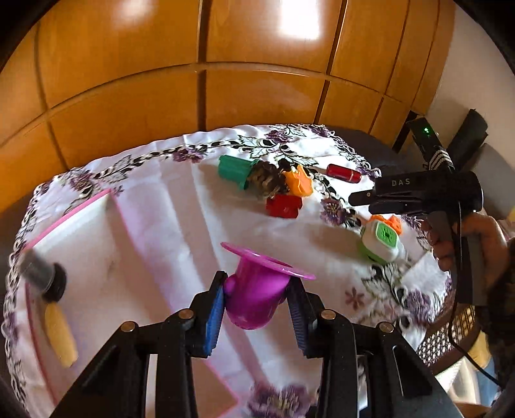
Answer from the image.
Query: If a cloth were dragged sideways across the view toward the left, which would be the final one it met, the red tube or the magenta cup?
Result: the magenta cup
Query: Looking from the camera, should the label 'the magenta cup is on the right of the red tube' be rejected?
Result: yes
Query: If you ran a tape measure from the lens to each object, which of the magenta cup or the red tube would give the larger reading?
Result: the red tube
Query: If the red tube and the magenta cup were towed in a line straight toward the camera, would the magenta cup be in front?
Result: yes
